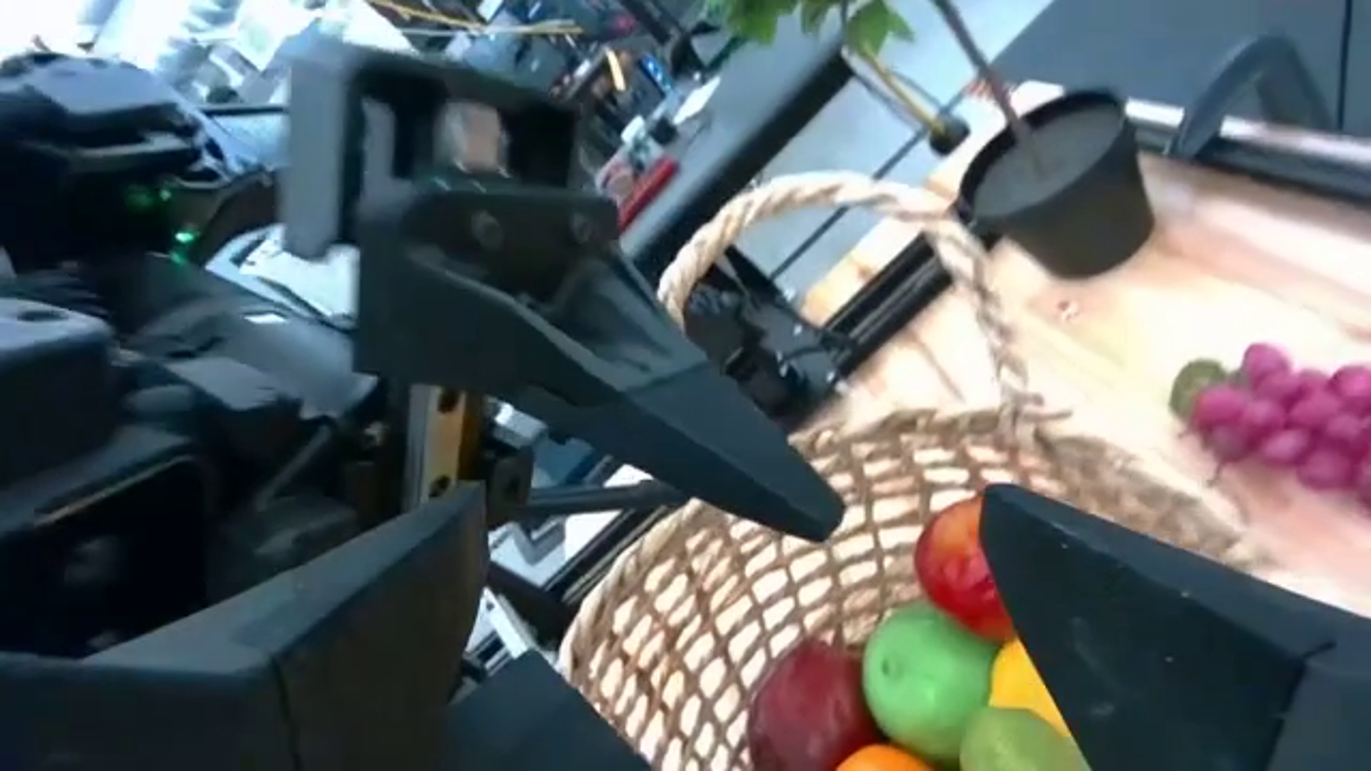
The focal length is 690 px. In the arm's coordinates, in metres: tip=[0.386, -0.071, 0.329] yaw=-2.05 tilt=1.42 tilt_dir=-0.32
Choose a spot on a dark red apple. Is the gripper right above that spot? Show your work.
Dark red apple: pixel (810, 727)
Where the gripper would land: (746, 507)
Gap right in the picture: about -0.149 m, ignoring height (the point only appears right of the landing spot because of the viewpoint)
Gap up in the picture: about 0.121 m, ignoring height (the point only appears below the landing spot because of the viewpoint)
Picture right, in the arm's axes = (cos(yaw), sin(yaw)) = (cos(-2.05), sin(-2.05)) = (-0.461, -0.887)
Picture up, in the arm's axes = (-sin(yaw), cos(yaw)) = (0.887, -0.461)
Move = gap right * picture right + gap up * picture up = -0.149 * (-0.461, -0.887) + 0.121 * (0.887, -0.461) = (0.176, 0.076) m
Goal = tip + move = (0.386, -0.071) + (0.176, 0.076) = (0.562, 0.005) m
Distance to move = sqrt(0.176^2 + 0.076^2) = 0.192 m
Lined up (within 0.02 m)? 0.192 >= 0.02, so no
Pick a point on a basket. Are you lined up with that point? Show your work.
Basket: pixel (716, 590)
Where the gripper would land: (746, 507)
Gap right in the picture: about -0.147 m
Gap up in the picture: about 0.168 m, ignoring height (the point only appears below the landing spot because of the viewpoint)
Picture right, in the arm's axes = (cos(yaw), sin(yaw)) = (cos(-2.05), sin(-2.05)) = (-0.461, -0.887)
Picture up, in the arm's axes = (-sin(yaw), cos(yaw)) = (0.887, -0.461)
Move = gap right * picture right + gap up * picture up = -0.147 * (-0.461, -0.887) + 0.168 * (0.887, -0.461) = (0.217, 0.053) m
Goal = tip + move = (0.386, -0.071) + (0.217, 0.053) = (0.603, -0.018) m
Distance to move = sqrt(0.217^2 + 0.053^2) = 0.223 m
Lined up (within 0.02 m)? 0.223 >= 0.02, so no
